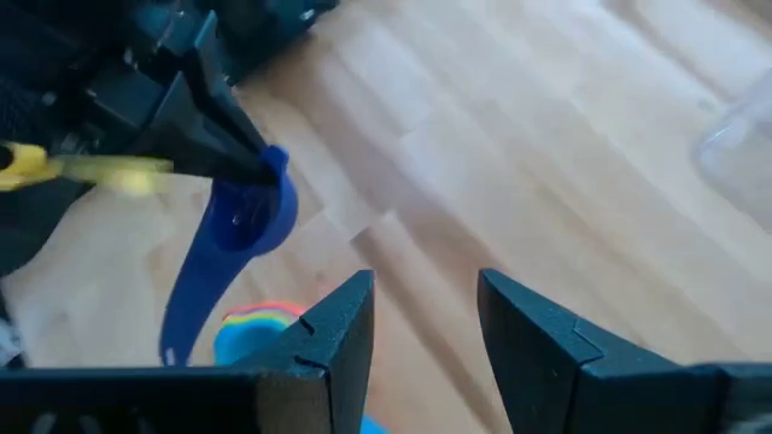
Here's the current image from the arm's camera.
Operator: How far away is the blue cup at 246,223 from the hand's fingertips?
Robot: around 12.2 centimeters
